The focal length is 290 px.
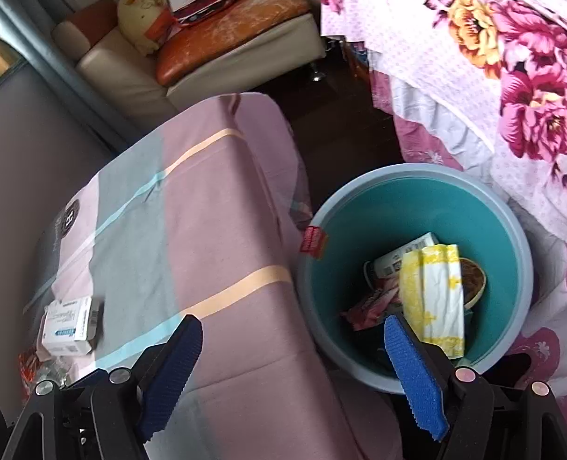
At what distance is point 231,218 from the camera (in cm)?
27.3

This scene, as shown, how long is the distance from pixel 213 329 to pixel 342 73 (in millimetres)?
1262

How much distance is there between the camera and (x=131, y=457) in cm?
4.1

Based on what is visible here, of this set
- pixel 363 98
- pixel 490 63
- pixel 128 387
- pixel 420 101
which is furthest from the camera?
pixel 363 98

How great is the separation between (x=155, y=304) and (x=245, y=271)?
10.6cm

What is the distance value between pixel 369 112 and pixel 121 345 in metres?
1.045

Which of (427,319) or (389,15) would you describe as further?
(389,15)

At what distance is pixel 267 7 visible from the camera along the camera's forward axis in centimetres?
85.0

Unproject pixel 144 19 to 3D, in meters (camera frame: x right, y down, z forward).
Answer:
(-0.644, -0.976, 0.938)

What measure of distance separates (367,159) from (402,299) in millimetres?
679

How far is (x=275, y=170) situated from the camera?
47.3cm

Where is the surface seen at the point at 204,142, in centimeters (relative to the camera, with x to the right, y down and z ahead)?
(-10.5, -11.6, 35.6)

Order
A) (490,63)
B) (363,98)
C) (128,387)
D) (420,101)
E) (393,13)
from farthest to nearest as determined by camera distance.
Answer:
(363,98) > (420,101) > (393,13) > (490,63) > (128,387)

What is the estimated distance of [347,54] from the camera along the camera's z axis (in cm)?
76.5

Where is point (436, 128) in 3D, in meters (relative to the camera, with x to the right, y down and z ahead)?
(0.268, -0.184, 0.433)

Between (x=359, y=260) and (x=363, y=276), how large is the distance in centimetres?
3.3

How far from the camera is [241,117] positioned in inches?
17.10

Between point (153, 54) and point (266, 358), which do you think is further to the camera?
point (153, 54)

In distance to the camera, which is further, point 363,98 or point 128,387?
point 363,98

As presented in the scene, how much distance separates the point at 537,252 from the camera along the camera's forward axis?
27.4 cm

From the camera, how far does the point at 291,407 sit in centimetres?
17.4

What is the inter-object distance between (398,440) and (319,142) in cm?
95.3

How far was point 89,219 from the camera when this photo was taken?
408 mm
